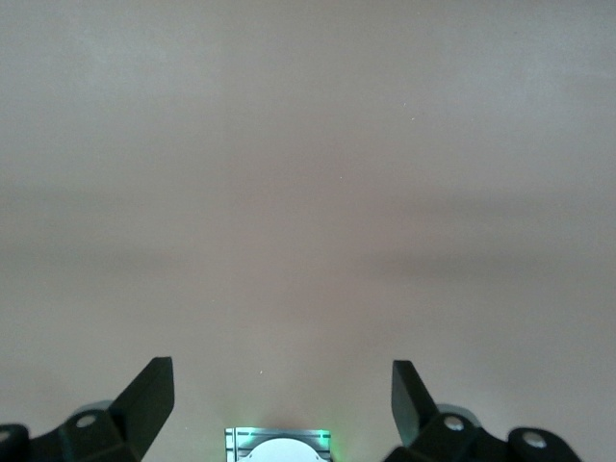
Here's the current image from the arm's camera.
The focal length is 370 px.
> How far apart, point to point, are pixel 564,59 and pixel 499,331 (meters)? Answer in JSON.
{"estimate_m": 0.416}
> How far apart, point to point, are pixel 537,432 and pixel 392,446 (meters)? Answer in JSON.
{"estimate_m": 0.692}
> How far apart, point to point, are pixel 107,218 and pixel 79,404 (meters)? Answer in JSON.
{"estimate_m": 0.362}
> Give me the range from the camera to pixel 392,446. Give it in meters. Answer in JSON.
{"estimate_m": 0.689}
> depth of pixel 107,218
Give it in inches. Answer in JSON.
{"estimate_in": 21.9}
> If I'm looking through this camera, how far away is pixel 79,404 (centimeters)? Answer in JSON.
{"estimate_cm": 66.0}
